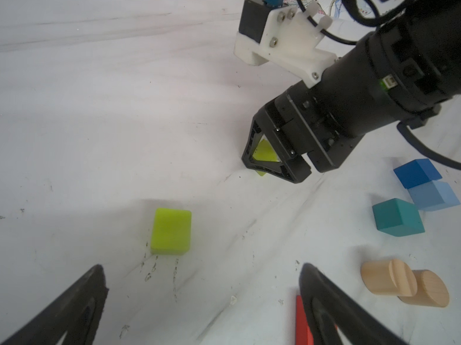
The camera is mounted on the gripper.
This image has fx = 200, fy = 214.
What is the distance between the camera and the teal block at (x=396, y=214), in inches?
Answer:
9.0 inches.
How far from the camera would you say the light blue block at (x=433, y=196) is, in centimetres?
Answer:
26.1 centimetres.
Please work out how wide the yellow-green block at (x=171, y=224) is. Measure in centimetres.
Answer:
2.9 centimetres.
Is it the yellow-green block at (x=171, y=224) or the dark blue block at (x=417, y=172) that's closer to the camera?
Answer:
The yellow-green block.
